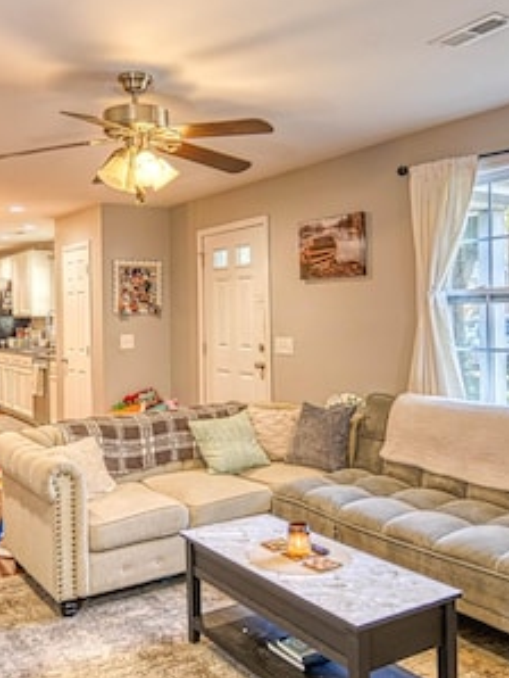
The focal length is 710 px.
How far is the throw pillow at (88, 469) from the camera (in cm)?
360.2
